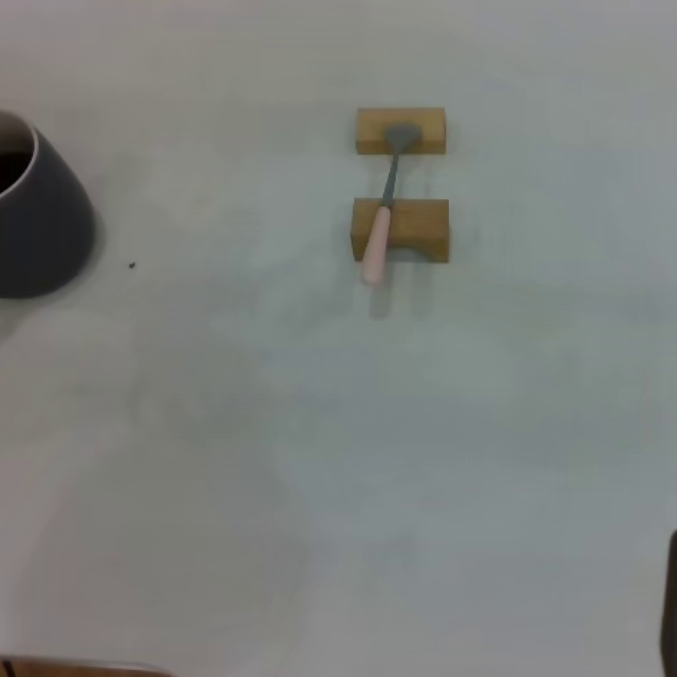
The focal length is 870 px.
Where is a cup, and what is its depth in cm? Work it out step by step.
Location: (29, 215)
Opposite edges: (40, 132), (40, 296)
Apparent size = 296 - 132 = 164 px
Real size ≈ 10.2 cm
Distance from the camera = focal length × real size / apparent size = 870 × 10.2 / 164 = 54.1 cm
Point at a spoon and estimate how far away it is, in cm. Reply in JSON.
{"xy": [385, 215], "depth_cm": 54.2}
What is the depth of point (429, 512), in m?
0.482
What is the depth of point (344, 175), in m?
0.595
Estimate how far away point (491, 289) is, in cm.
55.1
